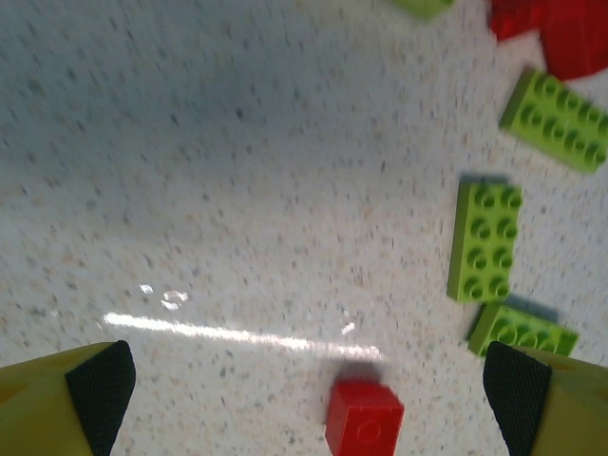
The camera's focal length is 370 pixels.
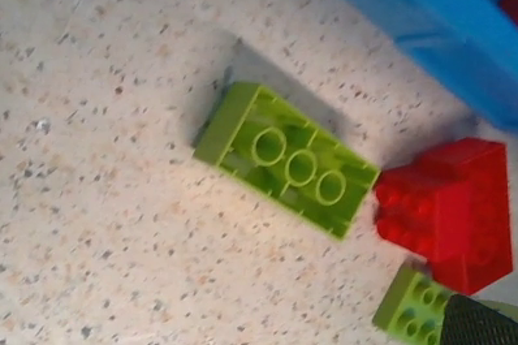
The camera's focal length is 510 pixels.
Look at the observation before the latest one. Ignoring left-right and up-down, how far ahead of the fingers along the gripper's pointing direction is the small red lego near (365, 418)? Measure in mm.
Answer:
~52 millimetres.
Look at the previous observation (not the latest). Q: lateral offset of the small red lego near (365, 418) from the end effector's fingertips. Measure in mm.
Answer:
Right by 28 millimetres.
